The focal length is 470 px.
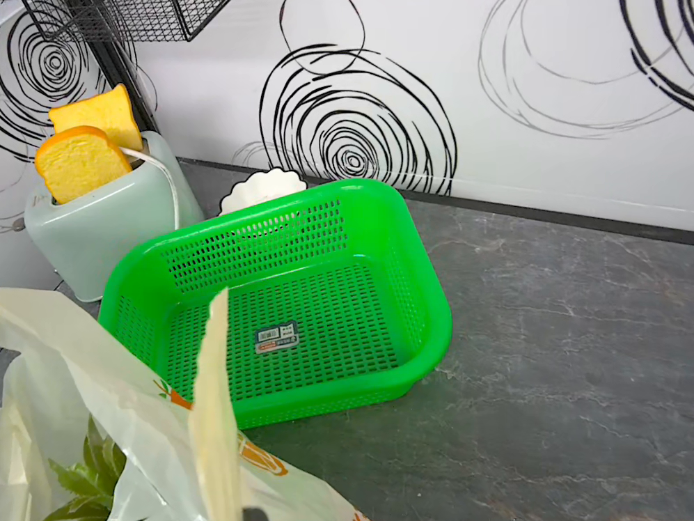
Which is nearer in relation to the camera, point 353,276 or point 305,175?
point 353,276

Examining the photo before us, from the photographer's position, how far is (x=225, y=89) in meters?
0.75

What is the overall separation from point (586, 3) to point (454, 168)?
22.4 cm

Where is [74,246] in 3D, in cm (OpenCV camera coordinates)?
(-37.3, -1.8, 57.5)

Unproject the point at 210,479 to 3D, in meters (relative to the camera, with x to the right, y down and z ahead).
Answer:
(-0.020, 0.030, 0.066)

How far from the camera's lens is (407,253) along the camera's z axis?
50.7 centimetres

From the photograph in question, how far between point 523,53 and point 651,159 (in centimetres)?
16.8

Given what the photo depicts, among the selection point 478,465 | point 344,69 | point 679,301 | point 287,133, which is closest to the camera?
point 478,465

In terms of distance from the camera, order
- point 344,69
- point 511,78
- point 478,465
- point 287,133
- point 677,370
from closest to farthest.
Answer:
point 478,465, point 677,370, point 511,78, point 344,69, point 287,133

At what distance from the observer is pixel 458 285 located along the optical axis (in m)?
0.58

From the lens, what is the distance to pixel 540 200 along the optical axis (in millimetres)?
661

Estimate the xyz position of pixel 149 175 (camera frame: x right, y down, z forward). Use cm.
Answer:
(-25.8, -10.4, 57.0)

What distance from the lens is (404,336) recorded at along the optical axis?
21.08 inches

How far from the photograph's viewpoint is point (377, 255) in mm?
606

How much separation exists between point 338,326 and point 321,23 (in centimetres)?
36.1

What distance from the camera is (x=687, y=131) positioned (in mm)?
549

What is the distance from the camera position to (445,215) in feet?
2.16

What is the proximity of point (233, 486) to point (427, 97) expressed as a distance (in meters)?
0.61

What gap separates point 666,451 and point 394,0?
48.2 cm

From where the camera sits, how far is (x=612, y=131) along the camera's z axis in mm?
577

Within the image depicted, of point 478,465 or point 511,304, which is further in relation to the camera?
point 511,304

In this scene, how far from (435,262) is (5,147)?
66.6cm

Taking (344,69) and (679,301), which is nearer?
(679,301)
